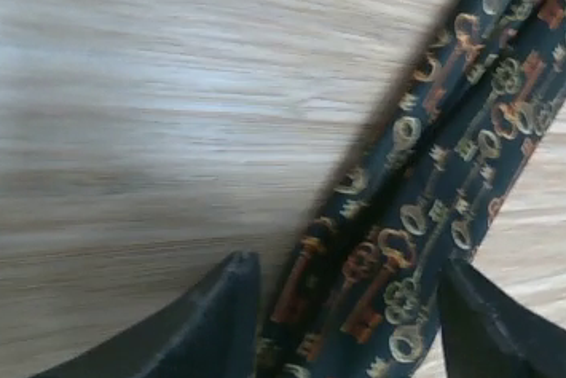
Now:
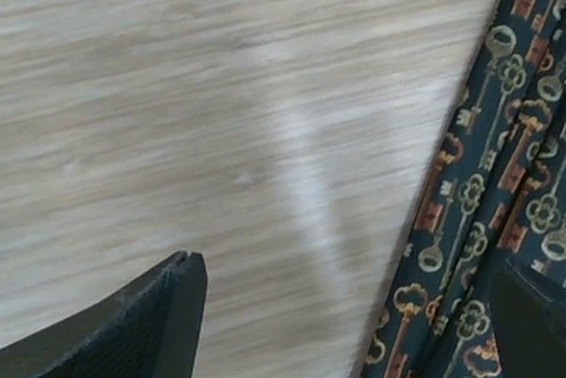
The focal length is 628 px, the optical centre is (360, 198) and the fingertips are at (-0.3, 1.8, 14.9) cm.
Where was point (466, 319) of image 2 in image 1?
[501, 73]
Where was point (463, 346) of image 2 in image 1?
[493, 99]
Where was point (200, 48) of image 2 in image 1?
out of view
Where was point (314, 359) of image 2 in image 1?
[358, 56]
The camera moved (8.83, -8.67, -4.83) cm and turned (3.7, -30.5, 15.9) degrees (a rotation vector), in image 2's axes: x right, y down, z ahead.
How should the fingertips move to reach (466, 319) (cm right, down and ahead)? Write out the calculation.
Match in image 1: (501, 73)
Lens distortion: small
With the camera's turn undone = (501, 73) rotated by (-3.7, 30.5, -15.9) degrees = (882, -16)
Parallax in x = 882 - 466 = 416 px
Pixels from centre = 882 - 360 = 522 px
Depth = (focal length * move right - pixels from centre * move ahead) / parallax = (628 * 8.83 - 522 * (-4.83)) / 416 = (5545.24 - (-2521.26)) / 416 = 8066.5 / 416 = 19.4 cm
Right of the camera = (x - centre x) * depth / focal length = (466 - 360) * 19.4 / 628 = 3.3 cm
Down from the camera = (y - centre y) * depth / focal length = (319 - 198) * 19.4 / 628 = 3.7 cm
Offset = (right, down, depth) - fingertips = (3.3, 3.7, 19.4) - (-0.3, 1.8, 14.9) = (3.6, 1.9, 4.5) cm
Between the fingers? no
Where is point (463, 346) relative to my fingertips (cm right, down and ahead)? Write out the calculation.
Match in image 1: (493, 99)
Lens distortion: small
With the camera's turn undone = (493, 99) rotated by (-3.7, 30.5, -15.9) degrees = (882, 19)
Parallax in x = 882 - 463 = 419 px
Pixels from centre = 882 - 360 = 522 px
Depth = (focal length * move right - pixels from centre * move ahead) / parallax = (628 * 8.83 - 522 * (-4.83)) / 419 = (5545.24 - (-2521.26)) / 419 = 8066.5 / 419 = 19.3 cm
Right of the camera = (x - centre x) * depth / focal length = (463 - 360) * 19.3 / 628 = 3.2 cm
Down from the camera = (y - centre y) * depth / focal length = (346 - 198) * 19.3 / 628 = 4.5 cm
Offset = (right, down, depth) - fingertips = (3.2, 4.5, 19.3) - (-0.3, 1.8, 14.9) = (3.5, 2.7, 4.4) cm
Between the fingers? no
